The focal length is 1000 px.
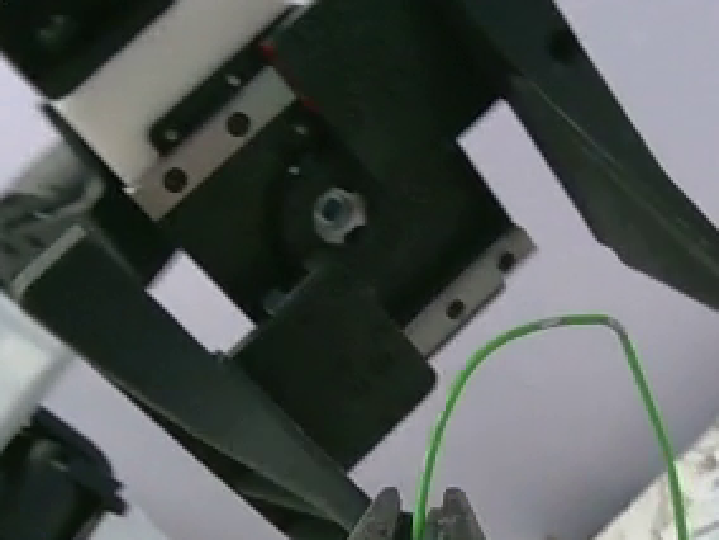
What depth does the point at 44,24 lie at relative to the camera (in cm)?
21.5

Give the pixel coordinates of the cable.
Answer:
[548,325]

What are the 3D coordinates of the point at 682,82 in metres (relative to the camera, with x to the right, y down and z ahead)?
(0.235, -0.136, 0.718)

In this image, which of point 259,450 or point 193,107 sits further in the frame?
point 193,107

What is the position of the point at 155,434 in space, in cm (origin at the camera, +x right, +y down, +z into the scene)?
(-17.6, 14.5, 88.4)

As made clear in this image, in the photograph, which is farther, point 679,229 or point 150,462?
point 150,462

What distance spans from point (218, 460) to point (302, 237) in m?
0.060

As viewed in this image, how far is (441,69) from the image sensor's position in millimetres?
252

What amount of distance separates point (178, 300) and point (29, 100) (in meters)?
0.186

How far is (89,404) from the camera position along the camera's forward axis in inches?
34.83

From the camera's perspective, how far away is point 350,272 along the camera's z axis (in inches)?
10.21

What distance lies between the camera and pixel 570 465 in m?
0.837

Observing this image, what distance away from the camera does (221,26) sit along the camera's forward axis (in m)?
0.244

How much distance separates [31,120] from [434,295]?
0.604 meters

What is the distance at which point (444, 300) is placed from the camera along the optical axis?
27.7 cm

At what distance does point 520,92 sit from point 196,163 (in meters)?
0.079

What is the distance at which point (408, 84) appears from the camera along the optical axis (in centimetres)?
25.0
